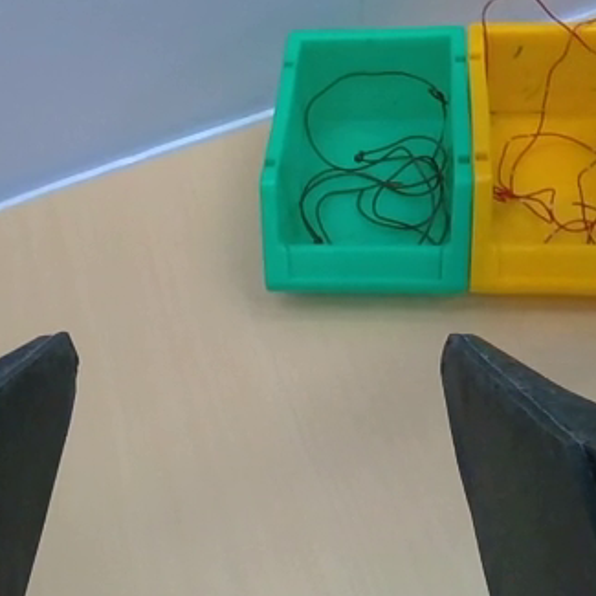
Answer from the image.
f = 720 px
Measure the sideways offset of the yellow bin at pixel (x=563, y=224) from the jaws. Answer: 18.3 centimetres right, roughly.
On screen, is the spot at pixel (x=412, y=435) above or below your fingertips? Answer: In the picture, the spot at pixel (x=412, y=435) is below the fingertips.
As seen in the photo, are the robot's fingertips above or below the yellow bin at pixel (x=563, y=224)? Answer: In the photo, the robot's fingertips are below the yellow bin at pixel (x=563, y=224).
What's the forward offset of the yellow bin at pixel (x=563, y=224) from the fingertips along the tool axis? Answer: It's 22.6 centimetres.
